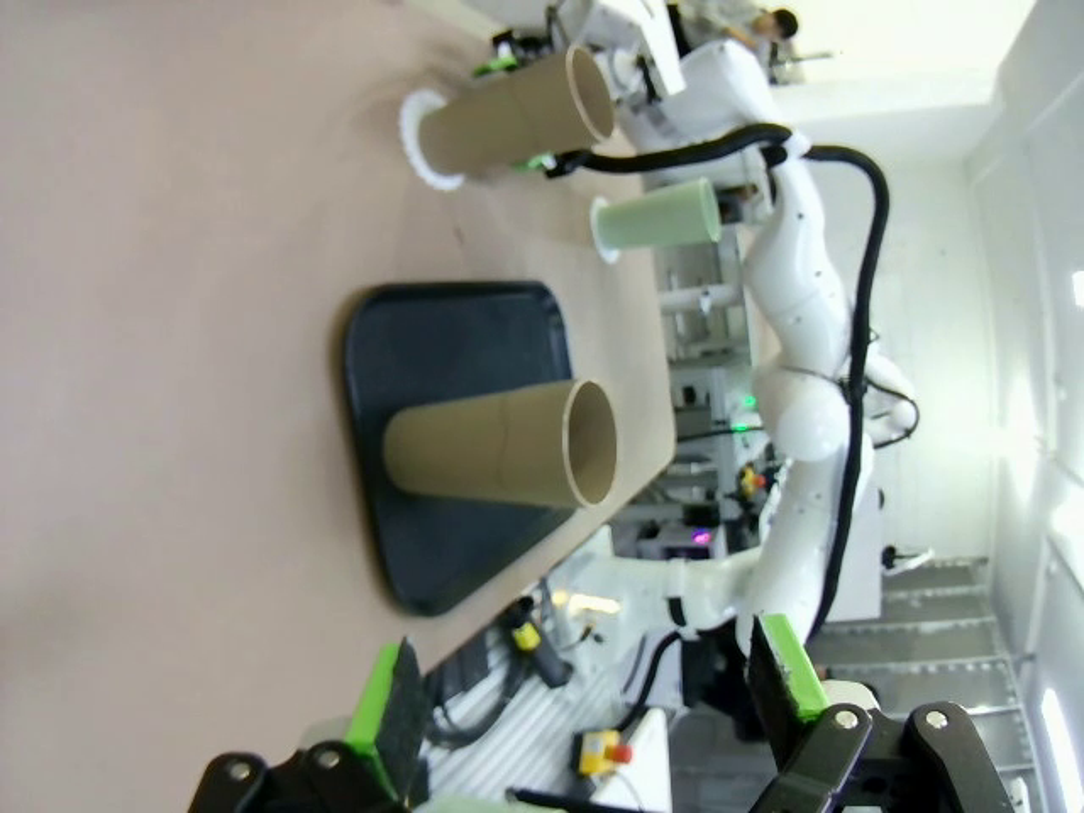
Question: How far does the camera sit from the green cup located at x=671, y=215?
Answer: 77.1 cm

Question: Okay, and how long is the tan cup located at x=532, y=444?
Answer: 16.8 cm

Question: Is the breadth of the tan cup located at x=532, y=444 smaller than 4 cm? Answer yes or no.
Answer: no

